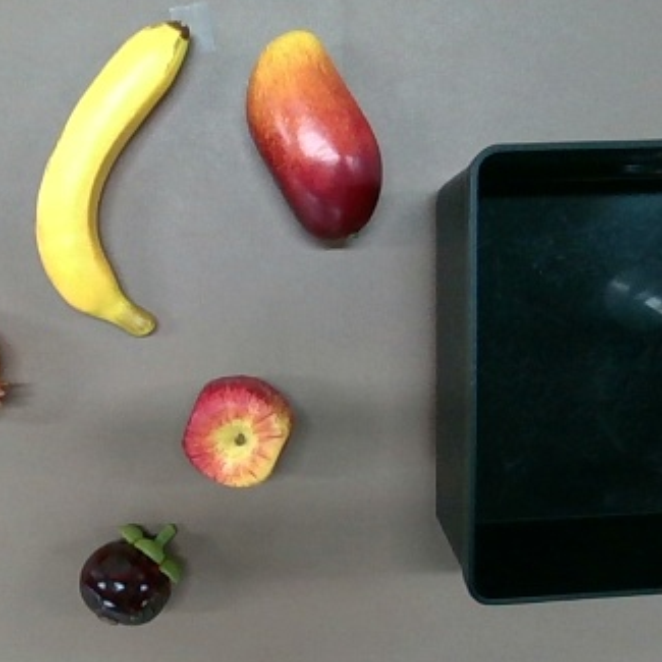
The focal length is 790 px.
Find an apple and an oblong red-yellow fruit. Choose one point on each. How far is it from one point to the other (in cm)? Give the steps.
Apple: at (237, 426), depth ≈ 48.1 cm
Oblong red-yellow fruit: at (310, 131), depth ≈ 44.6 cm
Offset in the image plane ≈ 17.3 cm
Depth offset = 48.1 - 44.6 = 3.5 cm
Distance = √(offset in the image plane² + depth offset²) = √(17.3² + 3.5²) = 17.7 cm
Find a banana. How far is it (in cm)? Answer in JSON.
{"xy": [133, 80], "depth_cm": 46.4}
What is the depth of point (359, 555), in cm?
56.4
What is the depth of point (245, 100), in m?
0.494
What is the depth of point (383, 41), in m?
0.483
